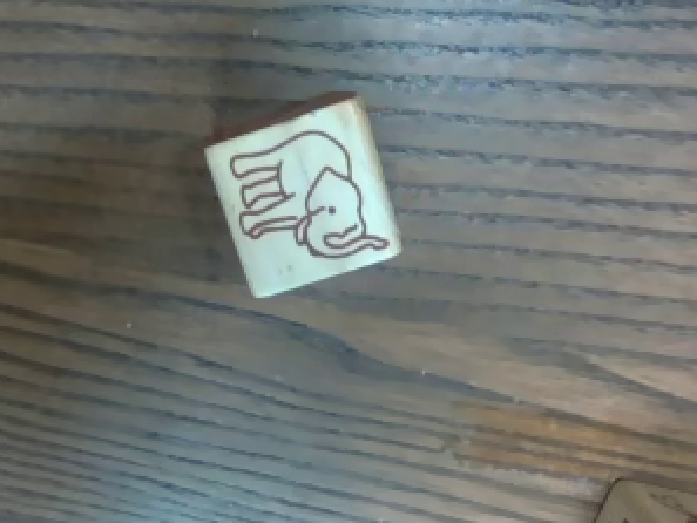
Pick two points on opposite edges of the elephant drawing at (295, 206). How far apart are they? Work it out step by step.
Physical span ≈ 2.2 cm
Endpoints: (240, 226), (355, 186)
Span in the image = √((355 − 240)² + (226 − 186)²) = 122 px
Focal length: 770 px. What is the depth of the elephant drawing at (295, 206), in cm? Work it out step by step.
Distance from the camera = focal length × physical span / span in the image = 770 × 2.2 / 122 = 13.9 cm
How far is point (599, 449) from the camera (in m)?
0.188
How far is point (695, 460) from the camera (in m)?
0.189
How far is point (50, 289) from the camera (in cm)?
17.8
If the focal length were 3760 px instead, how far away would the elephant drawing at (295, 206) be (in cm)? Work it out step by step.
Distance from the camera = focal length × physical span / span in the image = 3760 × 2.2 / 122 = 67.8 cm
